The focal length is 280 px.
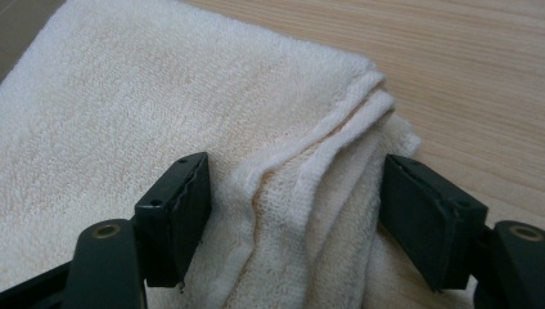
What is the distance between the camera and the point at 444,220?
6.6 cm

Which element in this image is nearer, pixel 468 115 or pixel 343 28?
pixel 468 115

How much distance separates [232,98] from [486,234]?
0.255 feet

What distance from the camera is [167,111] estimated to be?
0.306ft

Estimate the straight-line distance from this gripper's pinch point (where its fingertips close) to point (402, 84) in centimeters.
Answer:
6.8

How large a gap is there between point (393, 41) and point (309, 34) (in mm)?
45

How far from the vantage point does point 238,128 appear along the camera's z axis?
88 millimetres

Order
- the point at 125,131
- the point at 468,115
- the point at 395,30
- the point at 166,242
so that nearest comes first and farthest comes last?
the point at 166,242 < the point at 125,131 < the point at 468,115 < the point at 395,30

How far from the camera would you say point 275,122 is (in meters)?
0.086

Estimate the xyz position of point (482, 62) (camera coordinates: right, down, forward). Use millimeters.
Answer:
(94, -41, 123)

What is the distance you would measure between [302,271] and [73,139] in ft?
0.287

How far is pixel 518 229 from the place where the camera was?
0.197 ft

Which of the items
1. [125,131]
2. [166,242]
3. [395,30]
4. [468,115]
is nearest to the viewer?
[166,242]

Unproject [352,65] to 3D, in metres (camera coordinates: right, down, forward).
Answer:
(0.025, -0.028, 0.086)

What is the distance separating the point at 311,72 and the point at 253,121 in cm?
2.4

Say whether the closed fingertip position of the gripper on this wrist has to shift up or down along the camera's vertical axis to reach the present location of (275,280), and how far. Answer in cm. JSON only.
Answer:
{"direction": "down", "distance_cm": 2.5}

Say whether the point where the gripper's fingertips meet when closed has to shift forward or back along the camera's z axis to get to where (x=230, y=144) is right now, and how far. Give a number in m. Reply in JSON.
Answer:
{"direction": "back", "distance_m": 0.025}

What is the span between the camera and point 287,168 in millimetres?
78

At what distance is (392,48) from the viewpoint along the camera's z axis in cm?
13.8

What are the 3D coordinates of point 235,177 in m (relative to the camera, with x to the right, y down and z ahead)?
(-0.010, 0.006, 0.083)

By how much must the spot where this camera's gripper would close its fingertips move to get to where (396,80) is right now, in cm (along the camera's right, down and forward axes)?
(4.9, -4.3, 1.7)

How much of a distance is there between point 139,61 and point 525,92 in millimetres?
157

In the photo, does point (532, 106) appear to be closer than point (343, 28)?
Yes

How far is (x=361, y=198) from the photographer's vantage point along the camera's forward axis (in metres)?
0.086

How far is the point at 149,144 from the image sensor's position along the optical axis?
9.2 cm

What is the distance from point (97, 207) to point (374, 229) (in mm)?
89
